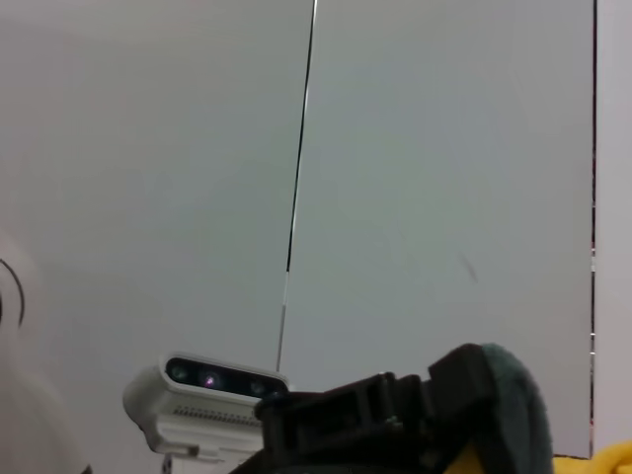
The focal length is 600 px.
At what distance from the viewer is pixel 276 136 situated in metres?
0.686

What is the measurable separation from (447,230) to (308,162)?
7.42 inches

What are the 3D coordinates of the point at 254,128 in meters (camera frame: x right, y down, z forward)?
(-0.078, -0.125, 0.681)

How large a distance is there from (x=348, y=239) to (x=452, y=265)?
0.133m

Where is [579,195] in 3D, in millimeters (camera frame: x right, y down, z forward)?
(323, -55, 760)

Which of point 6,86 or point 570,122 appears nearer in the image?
point 6,86

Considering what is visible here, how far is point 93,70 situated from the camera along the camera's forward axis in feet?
2.112

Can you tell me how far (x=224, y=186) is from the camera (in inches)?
26.66

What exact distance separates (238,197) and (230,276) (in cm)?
8.9

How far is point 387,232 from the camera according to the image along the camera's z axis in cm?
71.2

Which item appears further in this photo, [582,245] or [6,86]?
[582,245]

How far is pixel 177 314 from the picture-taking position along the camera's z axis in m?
0.661

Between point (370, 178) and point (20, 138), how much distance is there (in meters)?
0.381

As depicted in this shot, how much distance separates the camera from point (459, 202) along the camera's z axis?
730 mm

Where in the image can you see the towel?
(509, 395)

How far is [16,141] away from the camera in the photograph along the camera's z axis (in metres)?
0.624

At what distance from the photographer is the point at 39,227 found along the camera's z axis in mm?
631
